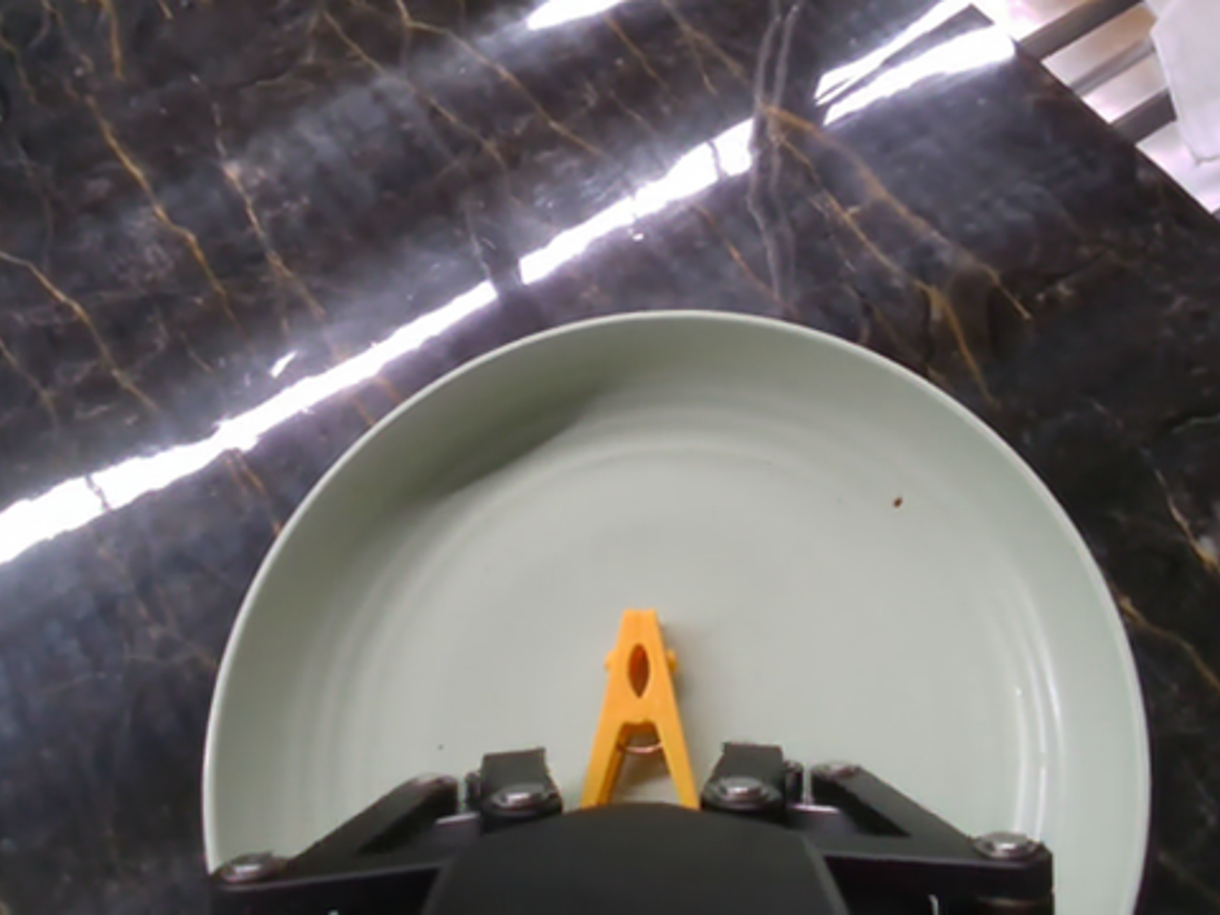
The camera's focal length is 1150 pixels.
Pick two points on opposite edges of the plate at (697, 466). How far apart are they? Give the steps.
Real size ~ 19.1 cm
Edge pixels: (257, 575), (1119, 626)
Apparent size = sqrt((1119 - 257)**2 + (626 - 575)**2) = 864 px
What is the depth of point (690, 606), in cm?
28.0
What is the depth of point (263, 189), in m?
0.35
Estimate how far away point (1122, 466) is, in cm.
28.9
